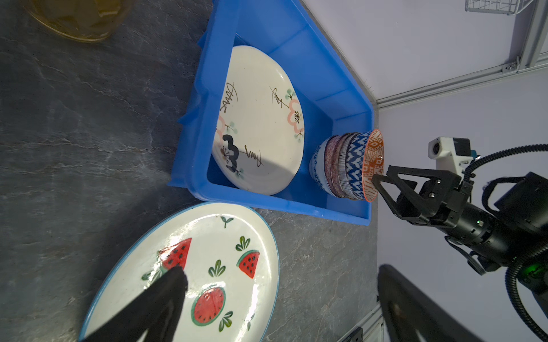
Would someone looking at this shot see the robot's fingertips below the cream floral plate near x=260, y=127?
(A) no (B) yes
B
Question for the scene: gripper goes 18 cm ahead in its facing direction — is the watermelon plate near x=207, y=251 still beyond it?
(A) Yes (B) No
B
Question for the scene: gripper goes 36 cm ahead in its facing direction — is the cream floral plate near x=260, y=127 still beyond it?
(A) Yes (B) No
B
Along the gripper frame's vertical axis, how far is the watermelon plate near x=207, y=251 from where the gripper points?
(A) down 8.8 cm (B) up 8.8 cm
A
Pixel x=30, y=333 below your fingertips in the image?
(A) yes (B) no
A
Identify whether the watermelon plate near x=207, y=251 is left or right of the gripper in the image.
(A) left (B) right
A
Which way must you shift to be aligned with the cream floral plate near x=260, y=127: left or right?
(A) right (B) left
B
